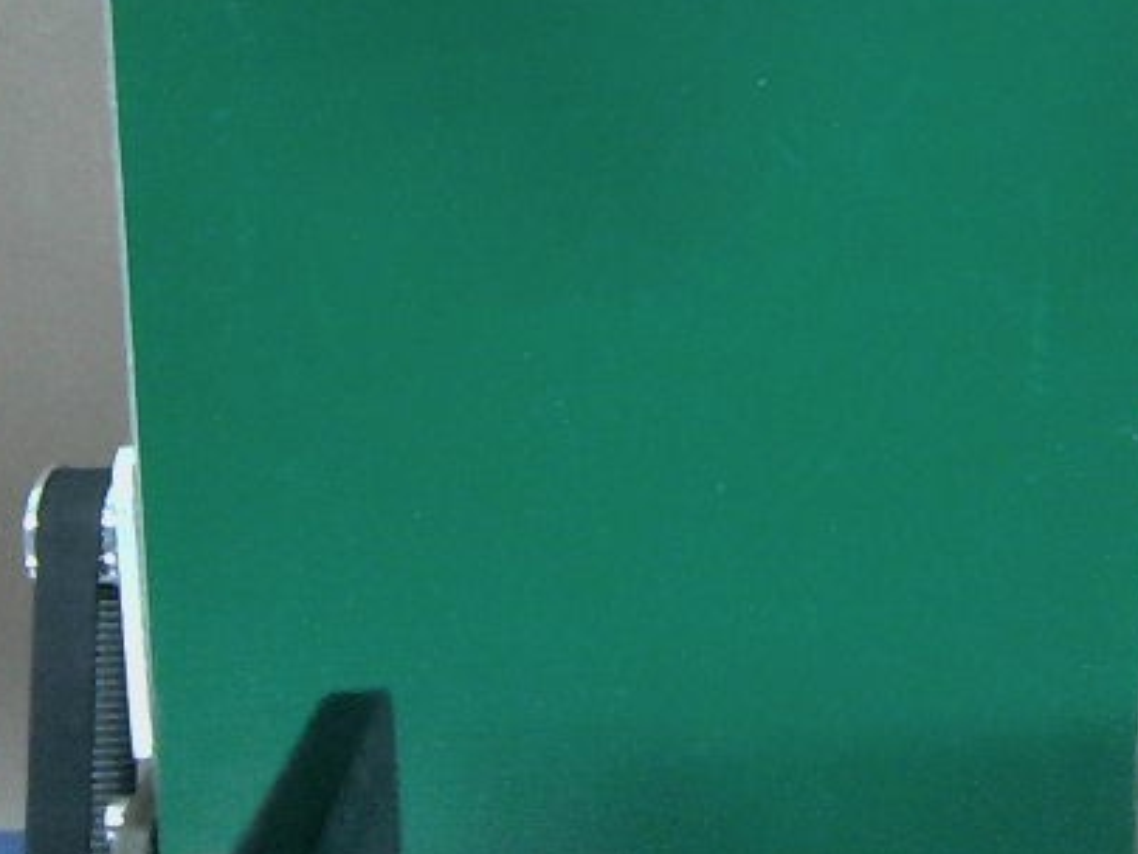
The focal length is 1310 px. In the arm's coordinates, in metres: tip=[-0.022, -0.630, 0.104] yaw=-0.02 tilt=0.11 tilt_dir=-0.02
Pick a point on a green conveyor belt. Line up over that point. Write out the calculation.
Green conveyor belt: pixel (646, 35)
Where the gripper would land: (741, 602)
Error right in the image ≈ -0.013 m
Error up in the image ≈ 0.083 m
Image right, in the arm's axes = (cos(yaw), sin(yaw)) = (cos(-0.02), sin(-0.02)) = (1.000, -0.020)
Image up, in the arm's axes = (-sin(yaw), cos(yaw)) = (0.020, 1.000)
Move = error right * image right + error up * image up = -0.013 * (1.000, -0.020) + 0.083 * (0.020, 1.000) = (-0.011, 0.083) m
Goal = tip + move = (-0.022, -0.630) + (-0.011, 0.083) = (-0.033, -0.547) m
Length of the move = sqrt((-0.011)^2 + 0.083^2) = 0.084 m
Lined up before the move (within 0.02 m)? 0.084 >= 0.02, so no
